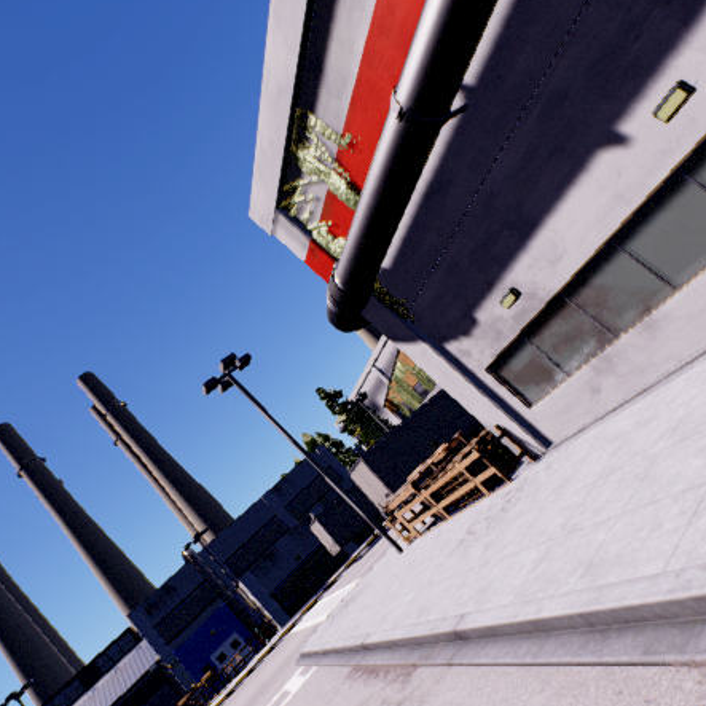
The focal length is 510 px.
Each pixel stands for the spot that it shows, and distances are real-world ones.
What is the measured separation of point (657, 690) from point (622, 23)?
27.7 feet

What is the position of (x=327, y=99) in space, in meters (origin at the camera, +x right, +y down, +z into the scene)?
(-0.65, -5.71, 12.18)

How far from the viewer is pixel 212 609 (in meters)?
43.6

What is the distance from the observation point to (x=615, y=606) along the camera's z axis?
4.57m

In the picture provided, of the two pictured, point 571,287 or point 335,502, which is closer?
point 571,287

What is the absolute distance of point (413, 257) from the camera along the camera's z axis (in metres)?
13.0

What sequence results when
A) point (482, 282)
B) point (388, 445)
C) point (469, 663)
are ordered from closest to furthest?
point (469, 663) < point (482, 282) < point (388, 445)

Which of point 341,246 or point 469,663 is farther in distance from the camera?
point 341,246

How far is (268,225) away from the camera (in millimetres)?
15864

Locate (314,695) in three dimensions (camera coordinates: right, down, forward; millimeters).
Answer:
(-988, 8723, 12187)

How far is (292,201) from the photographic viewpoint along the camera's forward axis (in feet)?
48.6

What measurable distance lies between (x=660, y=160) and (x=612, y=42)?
6.09ft

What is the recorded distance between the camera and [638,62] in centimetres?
813

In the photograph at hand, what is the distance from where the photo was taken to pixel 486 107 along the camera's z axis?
32.5 feet

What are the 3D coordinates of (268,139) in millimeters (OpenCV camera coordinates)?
(-2285, -5546, 13816)

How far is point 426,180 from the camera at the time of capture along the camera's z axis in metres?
11.6

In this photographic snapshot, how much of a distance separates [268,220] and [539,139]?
848 centimetres

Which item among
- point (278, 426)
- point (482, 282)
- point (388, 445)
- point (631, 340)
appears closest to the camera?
point (631, 340)

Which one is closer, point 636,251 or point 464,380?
point 636,251

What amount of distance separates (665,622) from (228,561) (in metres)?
47.8

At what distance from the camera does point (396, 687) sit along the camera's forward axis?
8.09 metres

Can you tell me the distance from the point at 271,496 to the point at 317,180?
138 ft

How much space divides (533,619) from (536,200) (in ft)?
24.6
